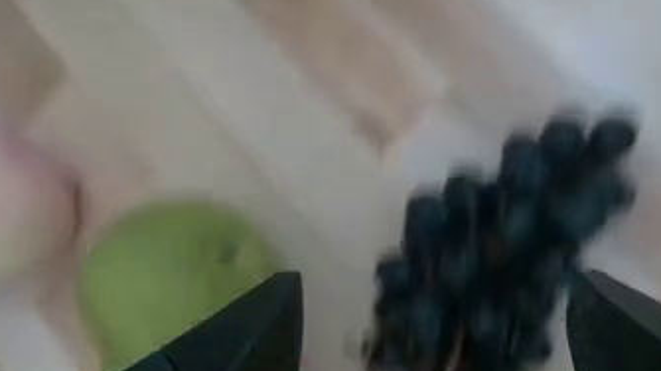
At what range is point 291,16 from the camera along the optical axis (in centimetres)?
30.5

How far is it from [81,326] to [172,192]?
0.260 feet

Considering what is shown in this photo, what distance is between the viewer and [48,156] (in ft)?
1.041

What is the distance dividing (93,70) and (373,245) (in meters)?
0.172

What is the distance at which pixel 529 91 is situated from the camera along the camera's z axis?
26.6 centimetres

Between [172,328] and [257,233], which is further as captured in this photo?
[257,233]

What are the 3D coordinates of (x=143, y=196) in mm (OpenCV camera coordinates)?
(-90, 5, 318)

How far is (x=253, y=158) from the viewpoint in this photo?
0.302 metres

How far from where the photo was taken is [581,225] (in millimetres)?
207

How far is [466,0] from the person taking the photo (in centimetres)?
28.0

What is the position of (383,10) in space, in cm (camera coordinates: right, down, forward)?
(2.5, -8.0, 29.1)

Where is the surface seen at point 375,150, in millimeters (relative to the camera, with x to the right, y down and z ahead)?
(21, -15, 284)

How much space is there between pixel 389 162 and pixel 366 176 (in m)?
0.012

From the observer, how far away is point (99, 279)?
0.246 meters

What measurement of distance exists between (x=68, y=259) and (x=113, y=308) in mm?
100

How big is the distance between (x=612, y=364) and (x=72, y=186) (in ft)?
0.964

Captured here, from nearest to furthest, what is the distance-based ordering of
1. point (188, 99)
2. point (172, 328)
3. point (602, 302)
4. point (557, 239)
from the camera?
point (602, 302), point (557, 239), point (172, 328), point (188, 99)

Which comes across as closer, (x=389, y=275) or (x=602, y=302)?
(x=602, y=302)

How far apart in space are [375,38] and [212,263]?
0.409 feet

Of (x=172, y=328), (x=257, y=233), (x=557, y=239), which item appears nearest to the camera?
(x=557, y=239)

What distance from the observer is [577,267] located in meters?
0.216

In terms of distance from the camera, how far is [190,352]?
0.076 m

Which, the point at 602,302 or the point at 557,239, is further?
the point at 557,239
